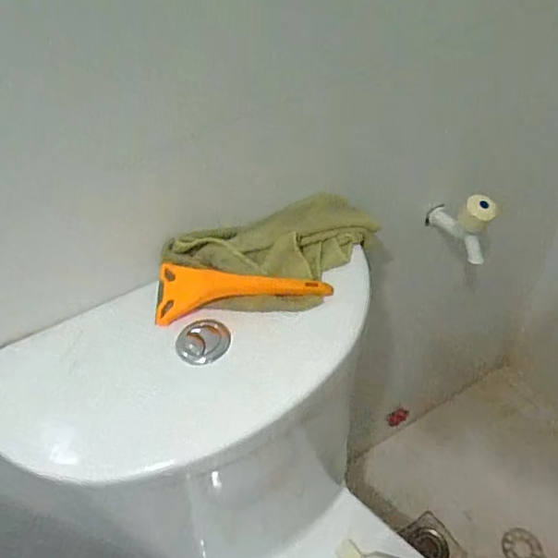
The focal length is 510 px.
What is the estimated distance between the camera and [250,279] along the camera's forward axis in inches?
18.38

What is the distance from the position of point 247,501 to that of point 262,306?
0.39 metres

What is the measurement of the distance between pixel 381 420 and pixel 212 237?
0.70m

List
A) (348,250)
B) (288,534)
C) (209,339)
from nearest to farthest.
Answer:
1. (209,339)
2. (348,250)
3. (288,534)

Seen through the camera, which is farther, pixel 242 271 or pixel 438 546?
pixel 438 546

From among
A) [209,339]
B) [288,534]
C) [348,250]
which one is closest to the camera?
[209,339]

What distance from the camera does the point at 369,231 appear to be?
53.9 centimetres

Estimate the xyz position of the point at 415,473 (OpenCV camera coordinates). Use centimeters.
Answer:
(27.6, 39.4, 104.2)

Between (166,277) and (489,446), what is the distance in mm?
842

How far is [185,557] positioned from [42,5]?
2.119 feet

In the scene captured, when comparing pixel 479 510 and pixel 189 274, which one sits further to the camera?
pixel 479 510

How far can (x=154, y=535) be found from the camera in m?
0.68

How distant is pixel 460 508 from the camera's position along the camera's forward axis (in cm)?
101.9

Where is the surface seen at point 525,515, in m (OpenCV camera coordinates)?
(0.481, 0.463, 1.006)

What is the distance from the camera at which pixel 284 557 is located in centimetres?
69.2

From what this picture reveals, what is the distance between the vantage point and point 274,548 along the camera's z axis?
2.294 feet

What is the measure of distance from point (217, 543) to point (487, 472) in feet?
1.99

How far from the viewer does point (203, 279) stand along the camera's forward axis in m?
0.47

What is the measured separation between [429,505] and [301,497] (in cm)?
41.6

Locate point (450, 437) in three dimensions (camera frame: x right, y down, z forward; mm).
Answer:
(350, 324, 1052)

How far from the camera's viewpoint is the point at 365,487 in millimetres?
1038

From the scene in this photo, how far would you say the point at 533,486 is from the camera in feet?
3.34

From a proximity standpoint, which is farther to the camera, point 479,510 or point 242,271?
point 479,510
